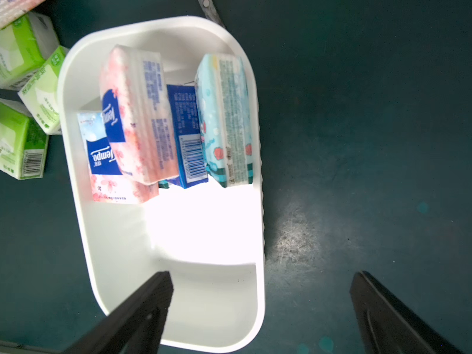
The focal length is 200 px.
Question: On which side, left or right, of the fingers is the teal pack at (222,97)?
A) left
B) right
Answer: A) left

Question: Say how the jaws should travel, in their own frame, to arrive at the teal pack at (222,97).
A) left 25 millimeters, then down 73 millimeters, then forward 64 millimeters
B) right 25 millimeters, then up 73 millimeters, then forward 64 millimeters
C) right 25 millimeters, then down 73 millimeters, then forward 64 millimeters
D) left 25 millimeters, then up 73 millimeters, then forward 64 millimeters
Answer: D) left 25 millimeters, then up 73 millimeters, then forward 64 millimeters

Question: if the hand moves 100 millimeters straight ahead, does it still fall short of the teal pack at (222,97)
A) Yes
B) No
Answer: B) No

